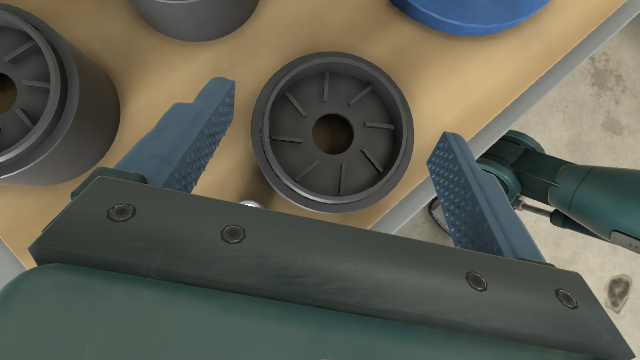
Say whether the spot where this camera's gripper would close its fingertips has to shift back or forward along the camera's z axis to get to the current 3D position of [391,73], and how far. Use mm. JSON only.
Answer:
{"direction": "forward", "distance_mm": 45}

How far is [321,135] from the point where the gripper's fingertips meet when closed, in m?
0.037

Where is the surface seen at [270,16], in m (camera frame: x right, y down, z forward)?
(-0.030, -0.099, 0.189)

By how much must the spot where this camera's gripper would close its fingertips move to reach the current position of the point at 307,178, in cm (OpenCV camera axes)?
(-1.5, 2.6, 0.3)

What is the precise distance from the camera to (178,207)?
6.2 cm

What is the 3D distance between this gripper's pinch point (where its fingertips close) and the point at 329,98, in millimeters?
17

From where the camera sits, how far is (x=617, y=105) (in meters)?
1.157

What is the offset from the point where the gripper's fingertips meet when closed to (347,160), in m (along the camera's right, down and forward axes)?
(0.005, 0.017, 0.006)

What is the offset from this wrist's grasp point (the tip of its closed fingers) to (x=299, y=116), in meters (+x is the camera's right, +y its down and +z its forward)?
(-0.019, -0.005, 0.005)

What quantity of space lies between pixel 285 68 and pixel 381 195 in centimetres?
7.7

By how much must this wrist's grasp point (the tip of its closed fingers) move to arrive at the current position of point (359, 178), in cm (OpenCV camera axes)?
(1.1, 2.6, 0.6)

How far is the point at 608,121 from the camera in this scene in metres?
1.147

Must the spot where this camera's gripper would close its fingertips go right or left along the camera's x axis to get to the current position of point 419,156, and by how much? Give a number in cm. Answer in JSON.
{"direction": "right", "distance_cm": 5.3}

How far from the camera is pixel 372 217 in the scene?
18.6 centimetres

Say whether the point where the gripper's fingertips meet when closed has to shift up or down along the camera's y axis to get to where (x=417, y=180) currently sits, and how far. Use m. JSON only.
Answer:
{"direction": "down", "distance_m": 0.027}

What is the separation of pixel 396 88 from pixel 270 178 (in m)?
0.077

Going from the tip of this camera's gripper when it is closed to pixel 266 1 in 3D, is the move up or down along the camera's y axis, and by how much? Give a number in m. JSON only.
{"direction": "up", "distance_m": 0.081}

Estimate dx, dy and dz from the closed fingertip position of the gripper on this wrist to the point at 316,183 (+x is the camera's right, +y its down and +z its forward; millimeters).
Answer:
(-10, 28, 4)

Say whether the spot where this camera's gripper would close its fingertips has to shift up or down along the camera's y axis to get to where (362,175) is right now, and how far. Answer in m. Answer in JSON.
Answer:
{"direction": "down", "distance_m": 0.024}

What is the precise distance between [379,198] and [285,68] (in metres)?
0.077
